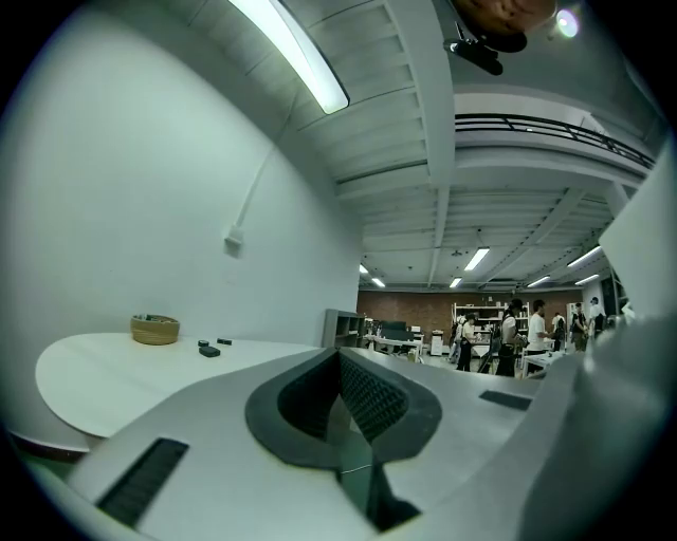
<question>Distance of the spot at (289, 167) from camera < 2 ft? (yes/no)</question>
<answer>No</answer>
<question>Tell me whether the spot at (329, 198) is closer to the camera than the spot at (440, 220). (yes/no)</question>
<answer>Yes</answer>
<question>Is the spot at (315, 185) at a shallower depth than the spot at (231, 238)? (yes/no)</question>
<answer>No</answer>
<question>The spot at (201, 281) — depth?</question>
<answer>2.3 ft</answer>
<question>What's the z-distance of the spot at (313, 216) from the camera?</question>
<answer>5.2 ft</answer>
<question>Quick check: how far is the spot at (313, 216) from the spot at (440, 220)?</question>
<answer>6.5 ft</answer>
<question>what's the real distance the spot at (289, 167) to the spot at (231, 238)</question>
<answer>2.8 ft</answer>
